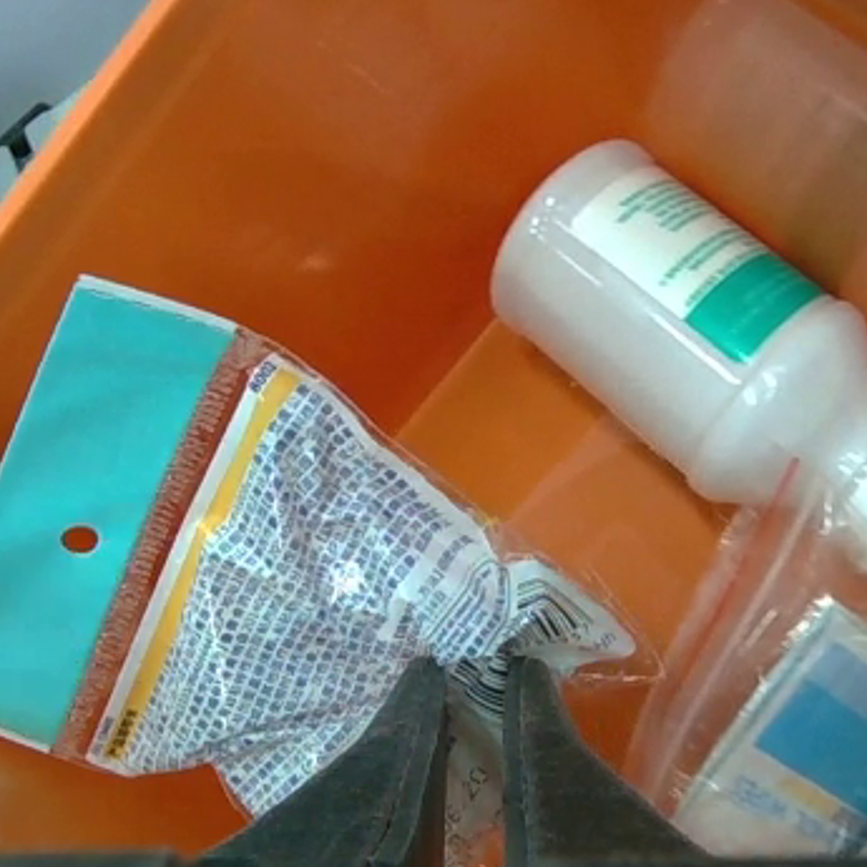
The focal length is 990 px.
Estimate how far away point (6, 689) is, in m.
0.14
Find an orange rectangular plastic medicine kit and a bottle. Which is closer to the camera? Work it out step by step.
Orange rectangular plastic medicine kit: at (320, 129), depth ≈ 15.6 cm
Bottle: at (737, 368), depth ≈ 17.8 cm
Compare the depths: 15.6 < 17.8
Closer: orange rectangular plastic medicine kit
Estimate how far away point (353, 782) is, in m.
0.09
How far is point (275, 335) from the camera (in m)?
0.18
